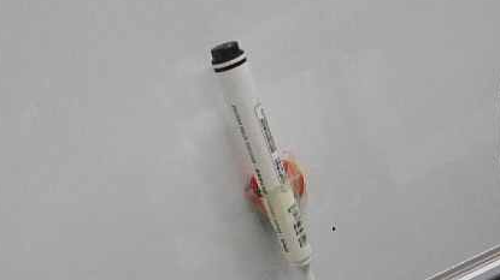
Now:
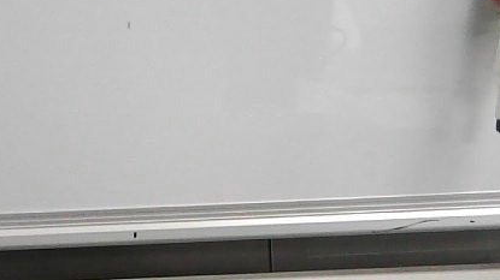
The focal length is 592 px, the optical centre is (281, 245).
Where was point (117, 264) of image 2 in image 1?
out of view
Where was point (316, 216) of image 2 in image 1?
out of view
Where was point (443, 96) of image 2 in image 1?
out of view
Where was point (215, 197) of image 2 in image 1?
out of view
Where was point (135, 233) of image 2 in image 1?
out of view
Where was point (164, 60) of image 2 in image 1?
out of view
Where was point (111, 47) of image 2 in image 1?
out of view
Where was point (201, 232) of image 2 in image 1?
out of view
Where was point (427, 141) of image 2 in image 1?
out of view
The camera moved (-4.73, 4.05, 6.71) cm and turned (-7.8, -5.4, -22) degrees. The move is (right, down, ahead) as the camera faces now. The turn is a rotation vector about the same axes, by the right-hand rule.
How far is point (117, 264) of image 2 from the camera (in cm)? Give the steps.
Match in image 1: out of view, so can't triangulate
Estimated depth ≈ 30.2 cm
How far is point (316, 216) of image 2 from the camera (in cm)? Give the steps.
Match in image 1: out of view, so can't triangulate
Estimated depth ≈ 28.4 cm
